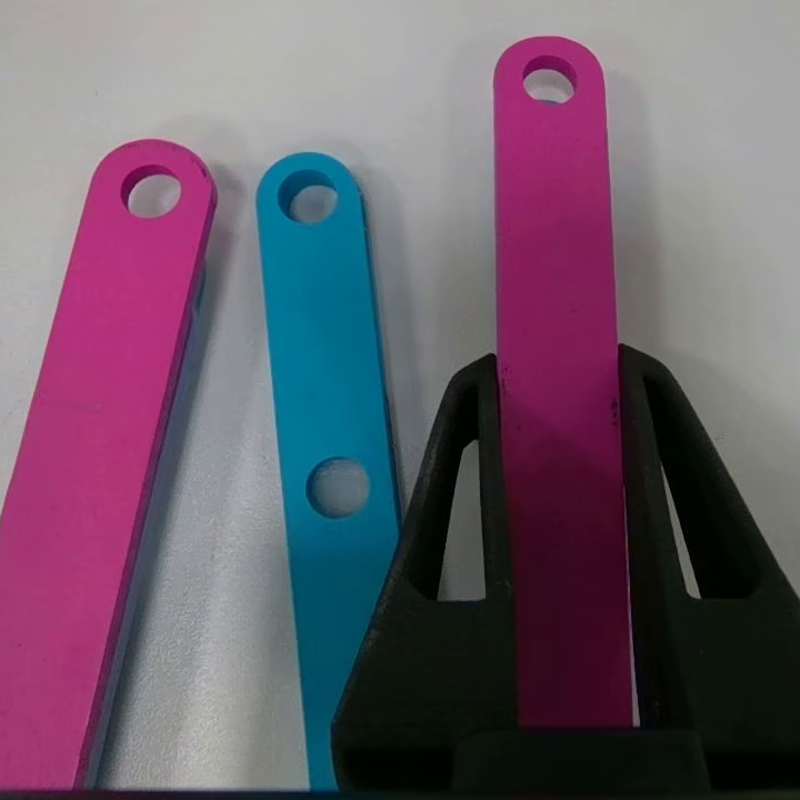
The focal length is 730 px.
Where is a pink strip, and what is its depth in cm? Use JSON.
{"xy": [22, 735], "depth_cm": 10.7}
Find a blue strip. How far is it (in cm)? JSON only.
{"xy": [323, 335], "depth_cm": 12.4}
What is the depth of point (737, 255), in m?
0.136
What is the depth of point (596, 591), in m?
0.116
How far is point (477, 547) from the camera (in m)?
0.120
